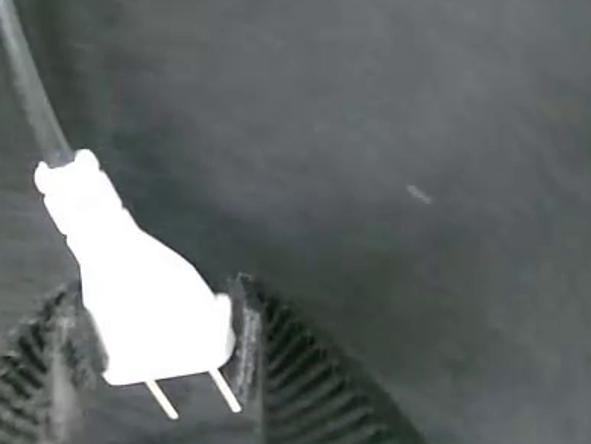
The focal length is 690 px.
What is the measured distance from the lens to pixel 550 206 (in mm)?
130

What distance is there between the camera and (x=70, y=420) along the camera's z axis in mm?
95

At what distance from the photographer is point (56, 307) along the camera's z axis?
113mm

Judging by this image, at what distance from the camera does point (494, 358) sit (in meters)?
0.14

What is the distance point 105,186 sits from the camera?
0.11 m

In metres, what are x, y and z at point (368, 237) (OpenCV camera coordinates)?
(0.013, 0.003, 0.129)

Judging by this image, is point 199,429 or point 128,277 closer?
point 128,277

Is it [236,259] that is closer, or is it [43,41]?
[43,41]

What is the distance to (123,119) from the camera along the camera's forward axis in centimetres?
11.4

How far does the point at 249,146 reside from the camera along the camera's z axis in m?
0.12

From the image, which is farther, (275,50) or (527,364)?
(527,364)

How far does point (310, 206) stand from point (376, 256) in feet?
0.05

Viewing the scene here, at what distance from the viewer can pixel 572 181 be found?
5.07 inches

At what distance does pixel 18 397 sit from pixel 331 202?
62 millimetres

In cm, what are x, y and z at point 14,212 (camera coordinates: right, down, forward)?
(-5.0, -0.2, 11.9)

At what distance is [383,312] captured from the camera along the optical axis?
136 mm

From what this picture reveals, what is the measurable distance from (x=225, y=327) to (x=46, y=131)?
0.04 meters

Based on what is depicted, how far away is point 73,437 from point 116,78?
57 mm

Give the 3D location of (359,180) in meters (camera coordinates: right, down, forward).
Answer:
(0.011, -0.007, 0.124)

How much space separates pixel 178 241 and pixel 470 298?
0.06 metres

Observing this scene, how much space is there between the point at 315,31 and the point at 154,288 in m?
0.05
